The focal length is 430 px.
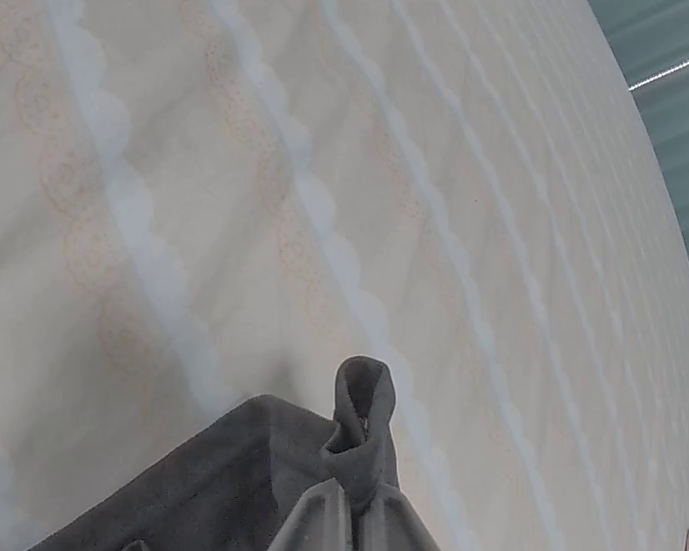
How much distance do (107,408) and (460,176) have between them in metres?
0.24

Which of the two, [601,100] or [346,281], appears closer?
[346,281]

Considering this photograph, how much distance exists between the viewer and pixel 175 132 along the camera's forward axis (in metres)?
0.16

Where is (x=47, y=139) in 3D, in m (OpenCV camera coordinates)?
(-0.100, -0.045, 0.125)

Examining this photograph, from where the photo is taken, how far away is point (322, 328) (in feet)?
0.60

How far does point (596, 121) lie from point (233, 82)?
57.7 centimetres

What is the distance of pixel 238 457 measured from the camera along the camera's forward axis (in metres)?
0.14

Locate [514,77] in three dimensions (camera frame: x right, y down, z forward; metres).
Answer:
(0.166, -0.194, 0.384)

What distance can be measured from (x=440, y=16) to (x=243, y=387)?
1.073ft

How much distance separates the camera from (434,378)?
0.22m

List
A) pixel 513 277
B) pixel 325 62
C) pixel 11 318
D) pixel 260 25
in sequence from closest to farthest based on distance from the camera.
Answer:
pixel 11 318 < pixel 260 25 < pixel 325 62 < pixel 513 277

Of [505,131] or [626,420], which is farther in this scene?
[626,420]

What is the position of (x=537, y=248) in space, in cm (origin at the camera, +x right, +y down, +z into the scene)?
(15.2, -2.1, 32.2)

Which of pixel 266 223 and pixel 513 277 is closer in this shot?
pixel 266 223

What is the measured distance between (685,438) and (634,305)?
319 mm

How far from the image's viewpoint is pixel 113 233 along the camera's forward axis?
136 millimetres

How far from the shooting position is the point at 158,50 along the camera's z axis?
0.16 meters

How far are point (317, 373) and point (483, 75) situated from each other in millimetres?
296

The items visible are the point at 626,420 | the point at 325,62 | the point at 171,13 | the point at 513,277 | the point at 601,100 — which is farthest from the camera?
the point at 601,100

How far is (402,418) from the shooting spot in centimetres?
20.0

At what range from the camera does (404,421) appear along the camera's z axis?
0.20m

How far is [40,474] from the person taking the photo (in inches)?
4.18

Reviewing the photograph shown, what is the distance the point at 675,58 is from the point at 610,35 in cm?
21.8
